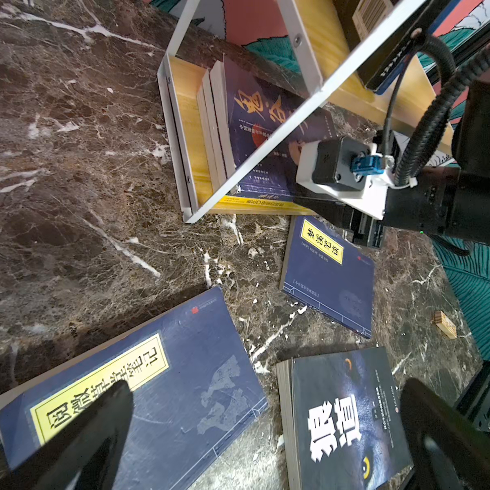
Which way, left or right, should the robot turn its wrist to bring the black book seen at (347, 448) to the middle of the picture? Format: JSON
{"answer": "right"}

Looking at this photo's reflection in a mirror, which side of the picture is the black book seen at (347, 448) on, left or right? Format: JSON
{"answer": "left"}

If the image were mistakenly rotated a full 360 degrees, which side of centre would the navy book seen at (328, 272) land on, left or right? Format: JSON
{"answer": "right"}

